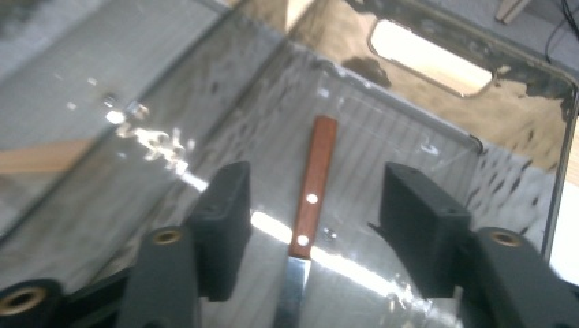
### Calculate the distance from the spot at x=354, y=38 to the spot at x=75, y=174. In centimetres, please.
19.1 cm

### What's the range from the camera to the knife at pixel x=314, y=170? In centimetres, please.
19.7 cm

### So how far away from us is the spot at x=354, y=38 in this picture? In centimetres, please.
21.6 cm

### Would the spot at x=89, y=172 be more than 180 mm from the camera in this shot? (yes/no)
No

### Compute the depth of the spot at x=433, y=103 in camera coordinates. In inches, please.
8.8 in

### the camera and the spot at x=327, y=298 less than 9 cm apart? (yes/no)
No

